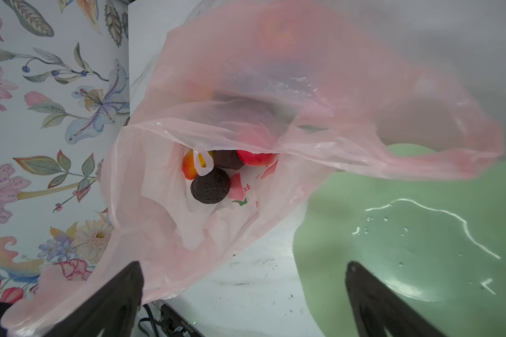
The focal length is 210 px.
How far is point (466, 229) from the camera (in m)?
0.203
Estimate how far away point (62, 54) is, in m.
0.491
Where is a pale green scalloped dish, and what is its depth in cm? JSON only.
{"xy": [451, 241], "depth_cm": 20.9}
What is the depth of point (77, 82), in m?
0.522
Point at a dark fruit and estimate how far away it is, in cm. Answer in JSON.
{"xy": [209, 187], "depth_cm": 32.9}
